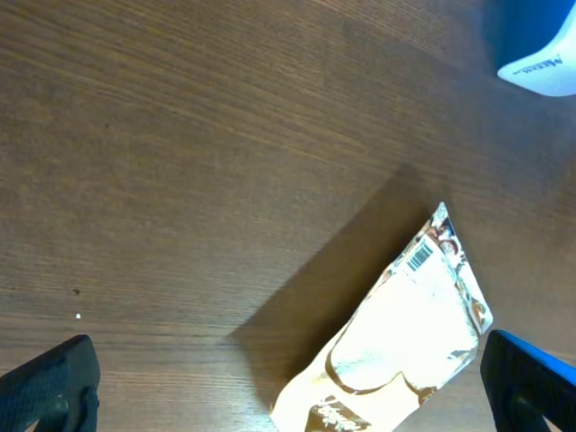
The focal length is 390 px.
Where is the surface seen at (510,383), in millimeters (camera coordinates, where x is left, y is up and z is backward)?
(-48, -36, -82)

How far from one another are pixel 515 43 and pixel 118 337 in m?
0.387

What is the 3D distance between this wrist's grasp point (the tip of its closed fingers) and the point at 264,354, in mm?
225

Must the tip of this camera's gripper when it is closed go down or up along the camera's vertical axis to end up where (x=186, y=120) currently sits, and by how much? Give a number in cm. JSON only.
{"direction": "up", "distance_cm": 9.6}

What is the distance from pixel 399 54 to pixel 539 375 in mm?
280

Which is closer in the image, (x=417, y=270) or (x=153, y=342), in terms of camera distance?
(x=153, y=342)

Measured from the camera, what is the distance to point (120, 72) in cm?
23.8

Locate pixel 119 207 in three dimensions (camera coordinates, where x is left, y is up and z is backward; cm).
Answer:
(10.8, 0.6, -25.1)

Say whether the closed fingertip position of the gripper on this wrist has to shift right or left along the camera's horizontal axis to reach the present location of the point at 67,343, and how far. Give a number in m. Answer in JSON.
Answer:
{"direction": "left", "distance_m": 0.049}

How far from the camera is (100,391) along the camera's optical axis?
10.48 inches

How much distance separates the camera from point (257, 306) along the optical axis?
0.974ft

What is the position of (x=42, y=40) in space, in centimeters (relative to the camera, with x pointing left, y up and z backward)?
(14.0, 10.0, -22.2)

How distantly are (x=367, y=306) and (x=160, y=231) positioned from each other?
0.163 metres

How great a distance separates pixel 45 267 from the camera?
0.792 ft

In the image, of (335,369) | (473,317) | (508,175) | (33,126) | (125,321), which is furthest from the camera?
(508,175)

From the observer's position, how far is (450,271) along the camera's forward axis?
0.323 meters

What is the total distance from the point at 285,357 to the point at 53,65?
0.257 m

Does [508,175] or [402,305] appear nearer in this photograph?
[402,305]

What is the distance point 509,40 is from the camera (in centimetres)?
33.2

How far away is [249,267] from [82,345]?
20.1 cm

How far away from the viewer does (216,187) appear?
271 millimetres

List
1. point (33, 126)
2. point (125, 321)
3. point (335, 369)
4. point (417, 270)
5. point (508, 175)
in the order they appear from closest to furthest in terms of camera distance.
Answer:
point (33, 126), point (125, 321), point (335, 369), point (417, 270), point (508, 175)

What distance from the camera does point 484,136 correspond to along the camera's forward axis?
34.7cm

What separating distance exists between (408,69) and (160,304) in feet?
0.851

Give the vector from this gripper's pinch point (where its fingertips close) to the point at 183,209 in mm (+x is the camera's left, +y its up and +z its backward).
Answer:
(71, 38, -170)

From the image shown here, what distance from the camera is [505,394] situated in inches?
3.33

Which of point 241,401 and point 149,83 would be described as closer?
point 149,83
